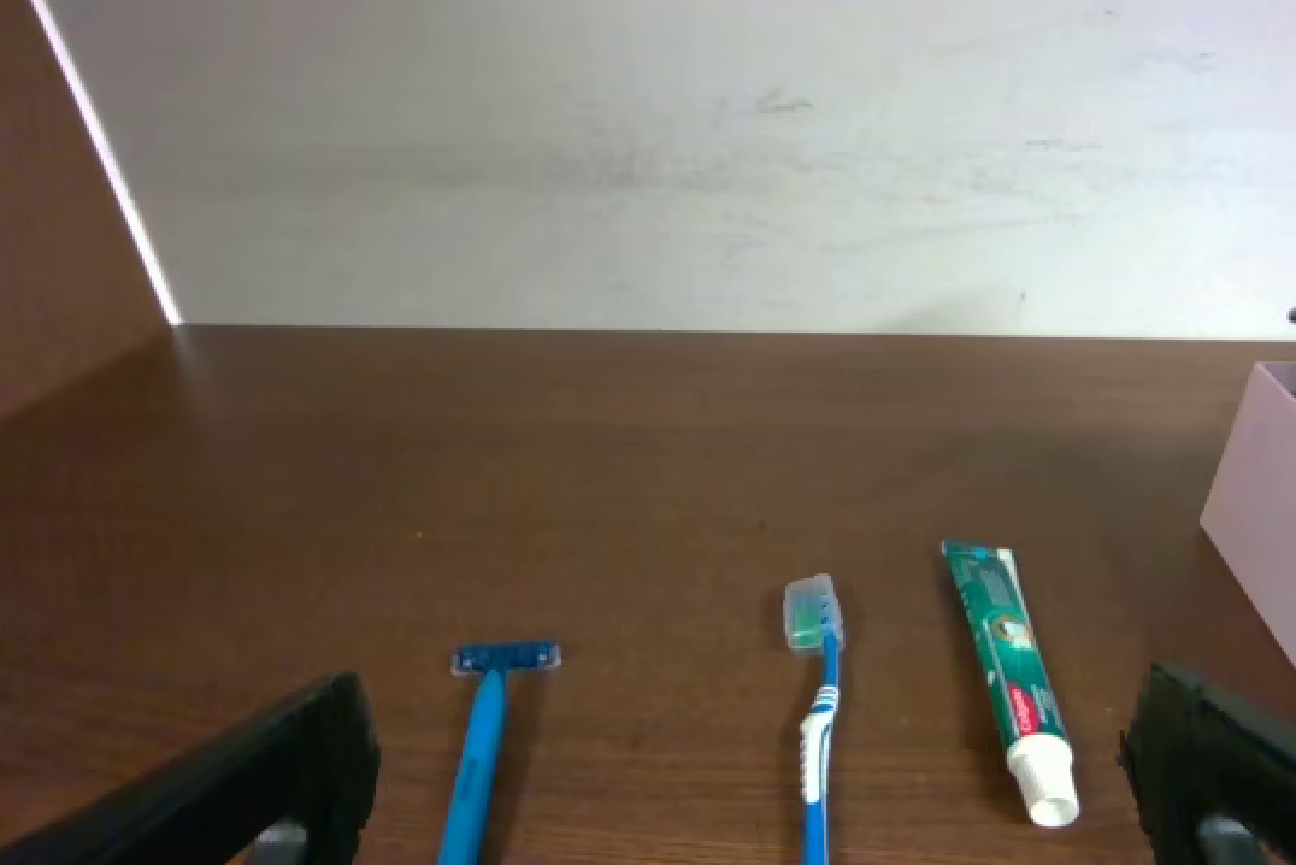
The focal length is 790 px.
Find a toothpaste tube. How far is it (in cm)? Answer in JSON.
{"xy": [1037, 748], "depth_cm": 26.6}
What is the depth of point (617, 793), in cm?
27.7
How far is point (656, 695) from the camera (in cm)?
31.5
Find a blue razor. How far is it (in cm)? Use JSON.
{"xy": [485, 661], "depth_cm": 32.5}
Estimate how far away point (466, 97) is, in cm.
56.1
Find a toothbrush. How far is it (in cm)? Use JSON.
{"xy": [813, 610], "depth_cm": 34.1}
